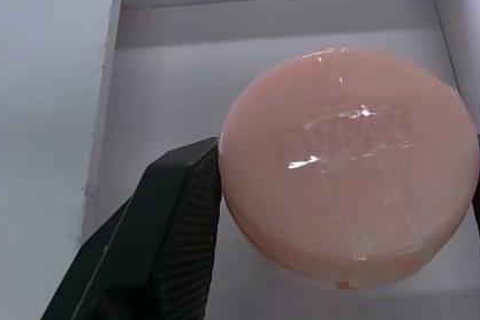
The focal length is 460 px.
Let's figure out how wide the pink sponge near 349,162 is. Use cm. Round it. Reply in plain English. About 5 cm, judging by the image.
depth of the pink sponge near 349,162
Use cm. Round it. Reply in plain English. 9 cm, roughly.
